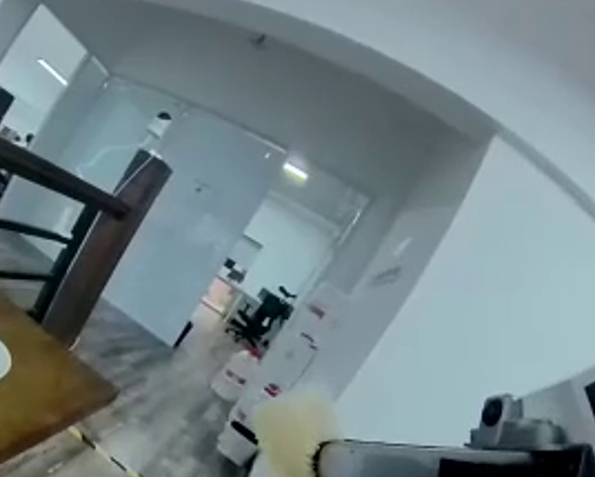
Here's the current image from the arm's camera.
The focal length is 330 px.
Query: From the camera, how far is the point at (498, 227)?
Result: 1.44 m.
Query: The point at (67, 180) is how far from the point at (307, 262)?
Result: 3.65 m.
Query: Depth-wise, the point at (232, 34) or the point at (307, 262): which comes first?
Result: The point at (232, 34).
